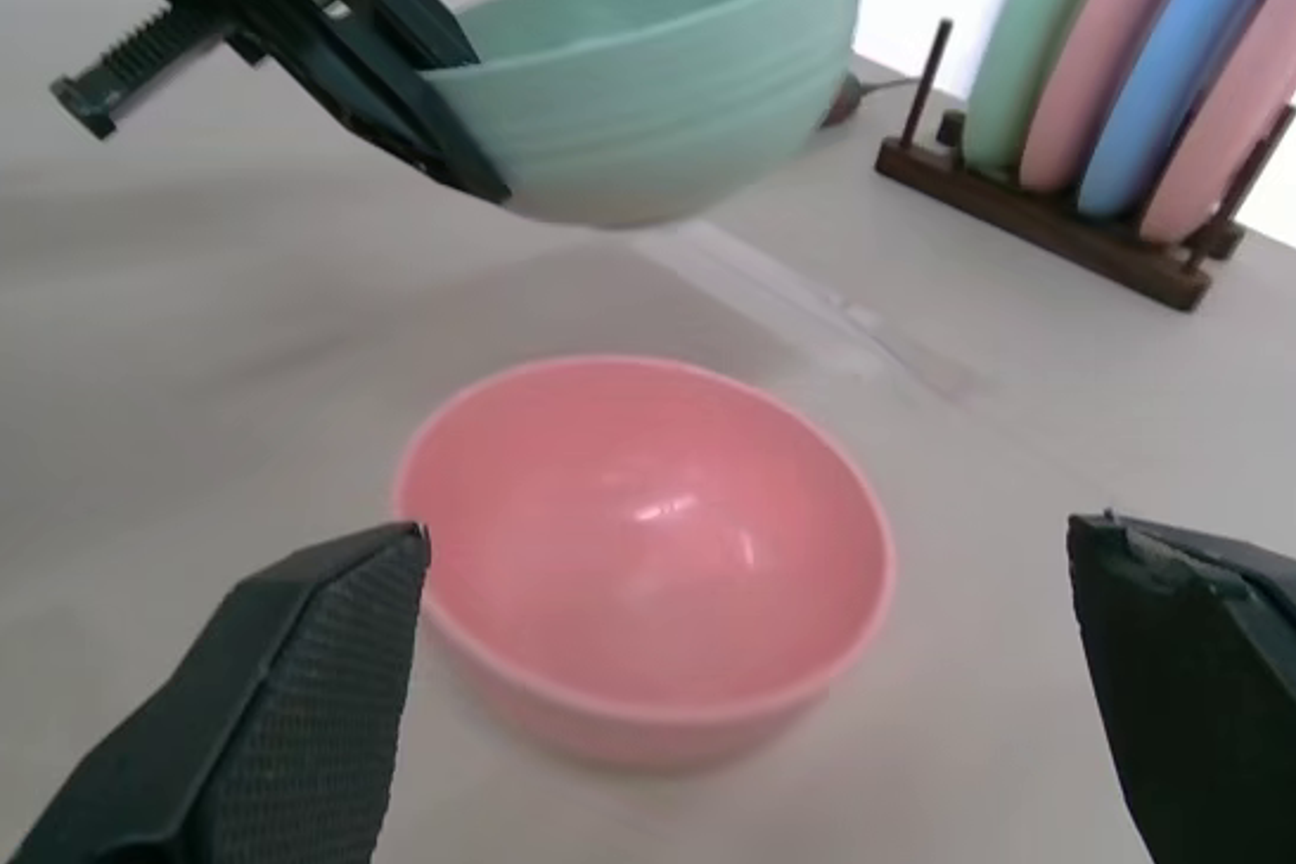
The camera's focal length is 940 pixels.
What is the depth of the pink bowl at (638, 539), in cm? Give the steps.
Actual span ≈ 12.1 cm
Opposite edges: (524, 367), (769, 734)
Span in the image = √((769 − 524)² + (734 − 367)²) = 441 px
Distance = focal length × actual span ÷ span in the image = 940 × 12.1 ÷ 441 = 25.8 cm
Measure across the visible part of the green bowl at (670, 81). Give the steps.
Actual span ≈ 11.1 cm
Opposite edges: (471, 128), (852, 39)
Span in the image = √((852 − 471)² + (128 − 39)²) = 391 px
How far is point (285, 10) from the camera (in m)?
0.239
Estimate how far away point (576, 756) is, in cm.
23.9
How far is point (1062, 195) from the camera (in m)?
0.569
